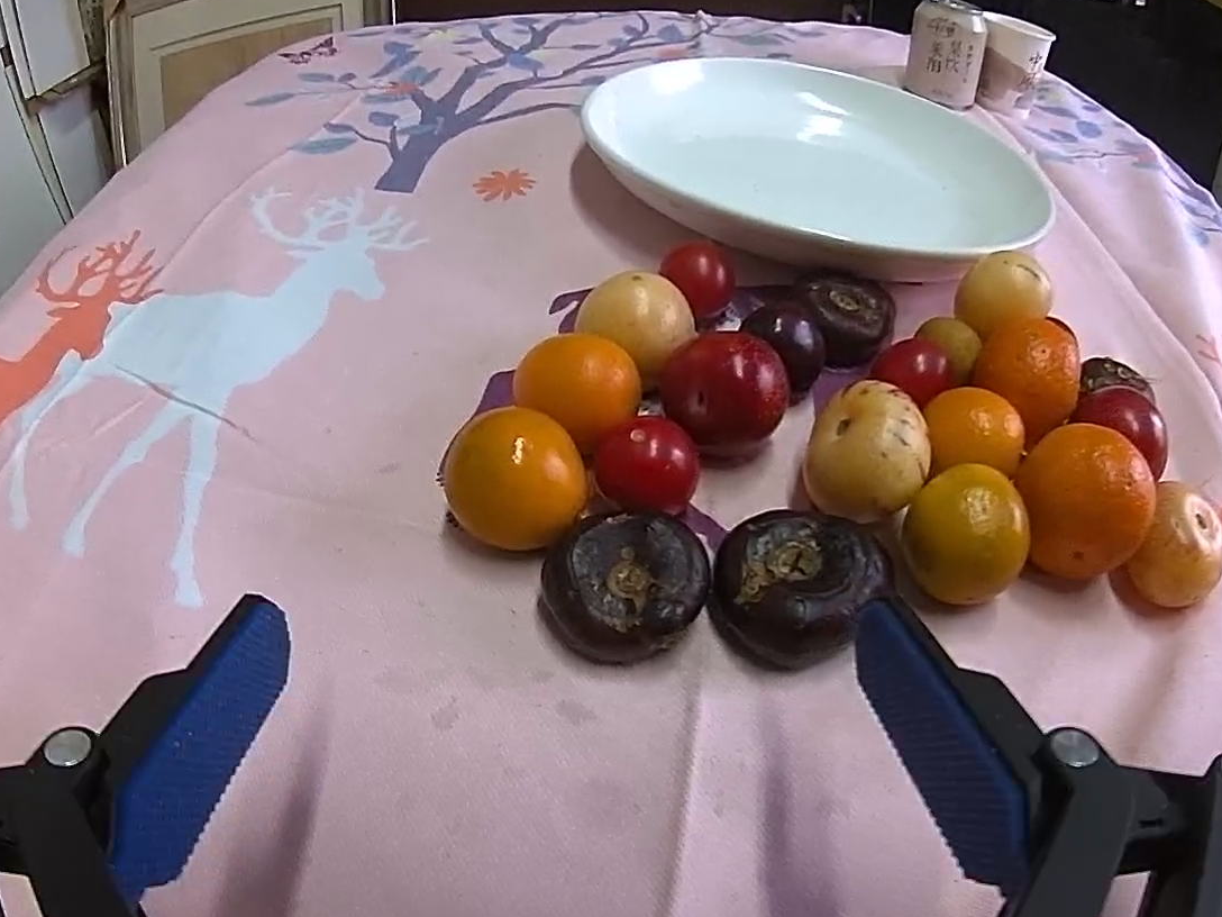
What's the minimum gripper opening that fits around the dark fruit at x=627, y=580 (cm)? 4.1 cm.
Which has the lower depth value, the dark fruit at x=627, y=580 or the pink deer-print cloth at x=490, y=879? The pink deer-print cloth.
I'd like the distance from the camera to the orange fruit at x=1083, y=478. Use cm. 15.3 cm.
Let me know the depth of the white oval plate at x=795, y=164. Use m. 0.359 m.
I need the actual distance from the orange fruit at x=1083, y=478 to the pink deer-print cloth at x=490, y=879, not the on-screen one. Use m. 0.183 m.
